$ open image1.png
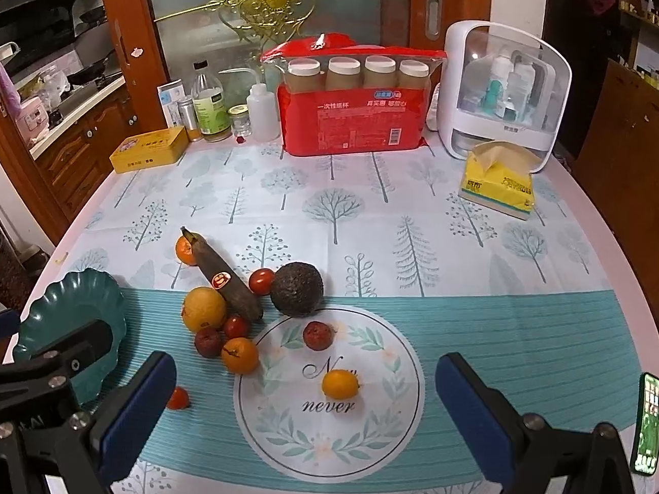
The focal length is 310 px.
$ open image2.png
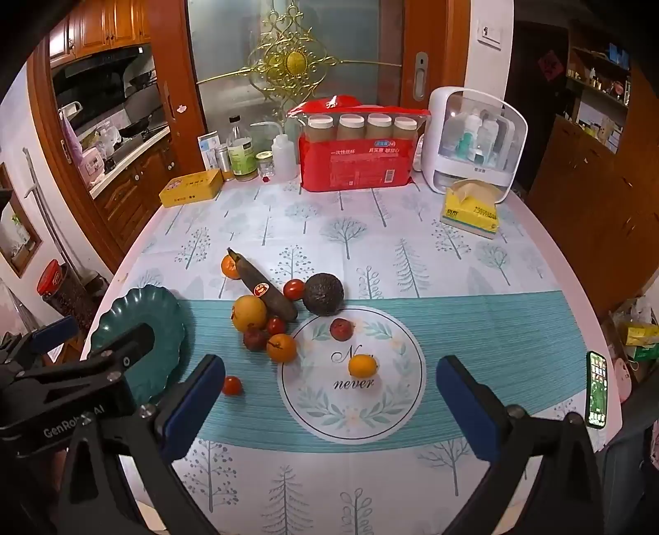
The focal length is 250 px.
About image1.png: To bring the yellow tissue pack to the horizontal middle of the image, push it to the left.
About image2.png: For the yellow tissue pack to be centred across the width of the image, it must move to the right.
